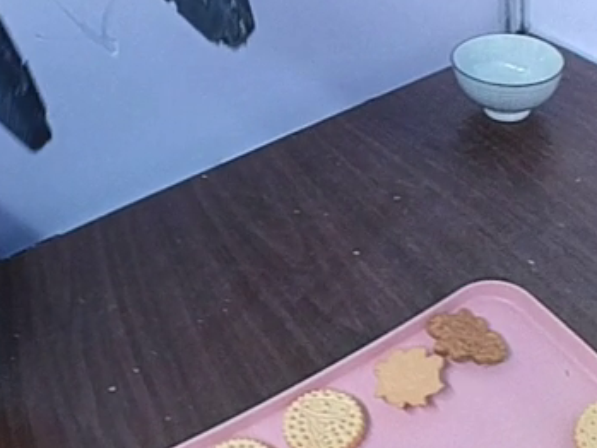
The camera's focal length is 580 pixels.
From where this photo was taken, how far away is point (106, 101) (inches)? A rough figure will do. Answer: It's 21 in away.
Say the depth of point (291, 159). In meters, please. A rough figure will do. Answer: 0.56 m.
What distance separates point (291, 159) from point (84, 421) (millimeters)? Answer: roughly 309 mm
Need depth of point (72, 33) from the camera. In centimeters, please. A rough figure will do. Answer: Approximately 49 cm.
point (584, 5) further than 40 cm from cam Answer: Yep
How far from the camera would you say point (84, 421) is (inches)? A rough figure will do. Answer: Point (84, 421) sits about 14 in away.
